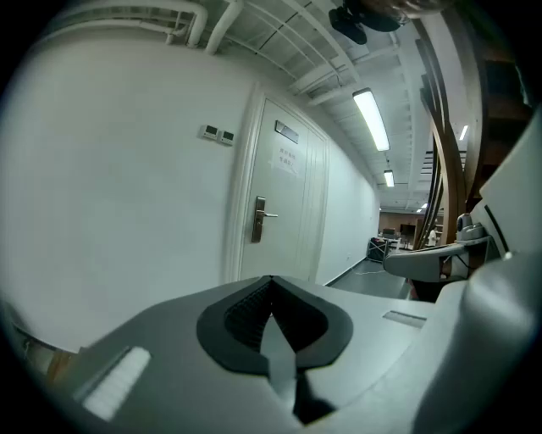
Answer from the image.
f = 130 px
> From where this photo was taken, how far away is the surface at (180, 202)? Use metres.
0.609 m
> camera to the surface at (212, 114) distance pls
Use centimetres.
65.2 cm
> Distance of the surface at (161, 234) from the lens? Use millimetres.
551 mm
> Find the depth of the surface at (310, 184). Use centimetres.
127.2 cm
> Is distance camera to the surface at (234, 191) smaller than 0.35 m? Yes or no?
no
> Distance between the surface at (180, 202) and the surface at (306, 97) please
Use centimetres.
175.4 cm
